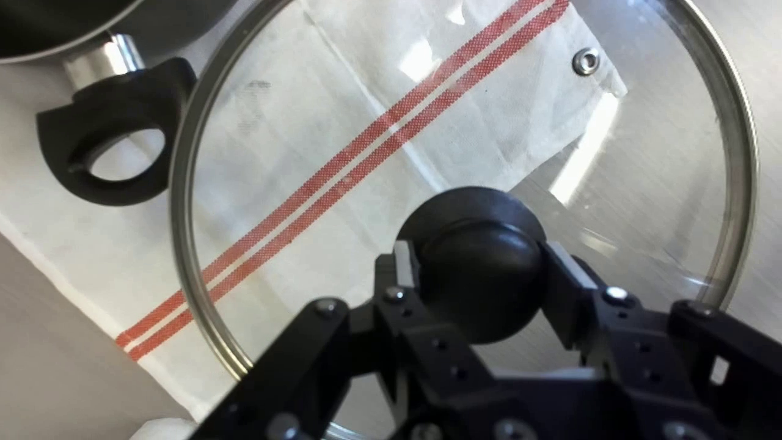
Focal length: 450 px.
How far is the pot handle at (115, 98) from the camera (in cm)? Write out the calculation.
True size: about 7.8 cm
Opposite edges: (88, 200), (131, 42)
Apparent size = sqrt((131 - 88)^2 + (200 - 42)^2) = 164 px
Distance from the camera = focal length * true size / apparent size = 450 * 7.8 / 164 = 21.4 cm
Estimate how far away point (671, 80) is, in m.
0.288
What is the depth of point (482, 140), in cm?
30.0
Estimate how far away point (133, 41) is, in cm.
21.3
